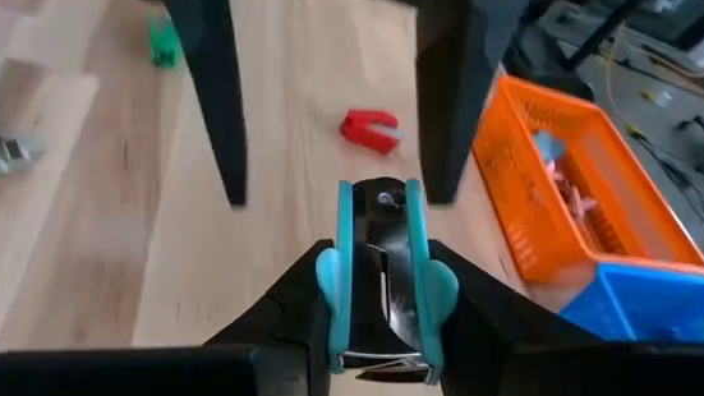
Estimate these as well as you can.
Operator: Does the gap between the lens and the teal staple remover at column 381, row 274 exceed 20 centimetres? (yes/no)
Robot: No.
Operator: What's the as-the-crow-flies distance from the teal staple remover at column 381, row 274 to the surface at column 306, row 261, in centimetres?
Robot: 1.7 centimetres.
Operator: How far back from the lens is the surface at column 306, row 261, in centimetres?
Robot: 9.1 centimetres.
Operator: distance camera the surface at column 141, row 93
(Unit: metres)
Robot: 0.235 metres.
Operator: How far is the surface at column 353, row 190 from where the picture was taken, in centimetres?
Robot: 11.4 centimetres.
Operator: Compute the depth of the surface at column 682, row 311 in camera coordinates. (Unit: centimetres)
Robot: 26.6 centimetres.
